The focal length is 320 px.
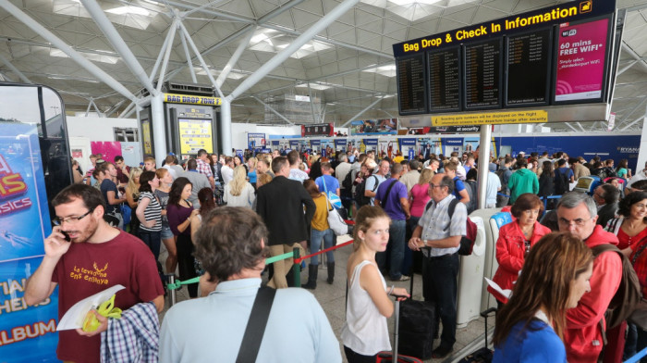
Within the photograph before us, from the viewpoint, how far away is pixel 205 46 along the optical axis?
702 inches

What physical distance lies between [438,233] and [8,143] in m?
3.44

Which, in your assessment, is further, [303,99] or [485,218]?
[303,99]

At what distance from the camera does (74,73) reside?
21.9 meters

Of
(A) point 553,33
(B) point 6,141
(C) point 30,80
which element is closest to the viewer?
(B) point 6,141

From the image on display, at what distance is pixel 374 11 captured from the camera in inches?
554

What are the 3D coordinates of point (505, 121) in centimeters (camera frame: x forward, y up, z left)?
(388, 72, -220)

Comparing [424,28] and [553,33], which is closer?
[553,33]

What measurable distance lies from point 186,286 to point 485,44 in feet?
16.6

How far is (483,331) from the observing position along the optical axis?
132 inches

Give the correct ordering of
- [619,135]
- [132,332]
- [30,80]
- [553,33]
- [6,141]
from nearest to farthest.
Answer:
1. [132,332]
2. [6,141]
3. [553,33]
4. [619,135]
5. [30,80]

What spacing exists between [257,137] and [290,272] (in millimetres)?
19612

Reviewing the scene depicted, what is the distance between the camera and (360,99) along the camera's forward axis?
114 feet

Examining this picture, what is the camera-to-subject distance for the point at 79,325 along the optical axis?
55.2 inches

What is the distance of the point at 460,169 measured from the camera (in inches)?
256

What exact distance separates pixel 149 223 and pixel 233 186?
135cm

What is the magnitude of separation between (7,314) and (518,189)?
743cm

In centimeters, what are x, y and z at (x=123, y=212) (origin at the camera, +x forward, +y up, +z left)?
(593, -57, 371)

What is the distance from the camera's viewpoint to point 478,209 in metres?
3.88

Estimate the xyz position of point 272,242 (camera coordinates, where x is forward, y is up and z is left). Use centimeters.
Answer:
(385, -73, 62)

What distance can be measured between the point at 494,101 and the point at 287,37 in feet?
50.8

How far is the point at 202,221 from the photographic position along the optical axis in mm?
1189

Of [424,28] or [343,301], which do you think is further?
[424,28]
